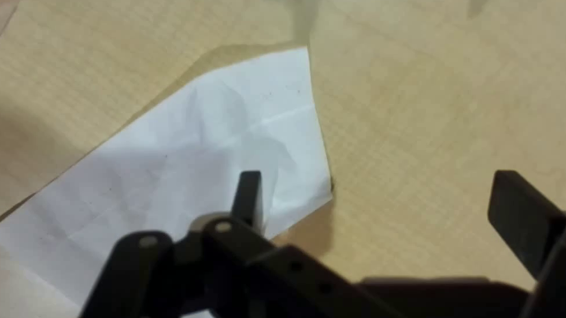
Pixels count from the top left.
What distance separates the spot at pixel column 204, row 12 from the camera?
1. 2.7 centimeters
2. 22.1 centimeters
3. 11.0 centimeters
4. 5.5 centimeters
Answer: 2. 22.1 centimeters
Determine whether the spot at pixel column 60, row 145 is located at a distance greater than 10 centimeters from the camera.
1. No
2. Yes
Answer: 2. Yes
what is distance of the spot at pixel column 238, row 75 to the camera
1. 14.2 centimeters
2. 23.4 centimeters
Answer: 2. 23.4 centimeters
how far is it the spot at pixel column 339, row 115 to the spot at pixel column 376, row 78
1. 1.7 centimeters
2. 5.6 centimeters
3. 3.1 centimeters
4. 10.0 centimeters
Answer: 3. 3.1 centimeters
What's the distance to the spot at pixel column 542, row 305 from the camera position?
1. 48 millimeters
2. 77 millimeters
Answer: 2. 77 millimeters
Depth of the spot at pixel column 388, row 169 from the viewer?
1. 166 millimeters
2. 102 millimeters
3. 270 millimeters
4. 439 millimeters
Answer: 3. 270 millimeters
